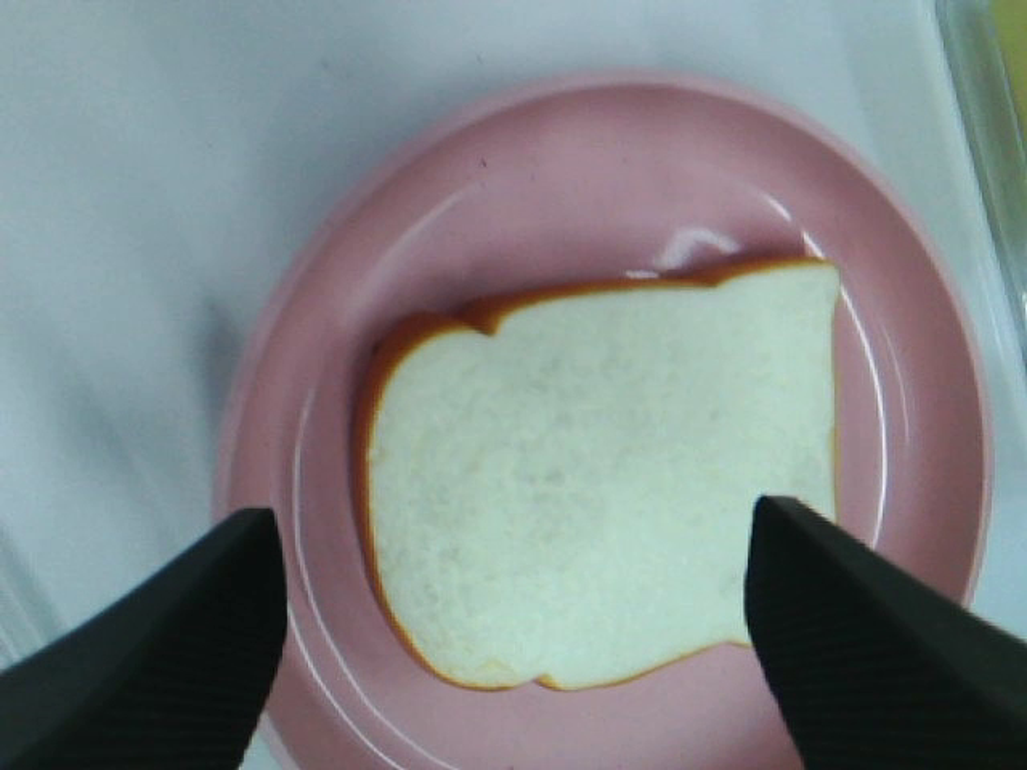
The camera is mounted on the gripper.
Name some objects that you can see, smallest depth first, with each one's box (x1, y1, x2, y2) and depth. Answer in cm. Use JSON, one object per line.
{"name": "white bread slice", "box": [355, 260, 839, 690], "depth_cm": 19.4}
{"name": "pink plate", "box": [215, 75, 990, 770], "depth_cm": 20.3}

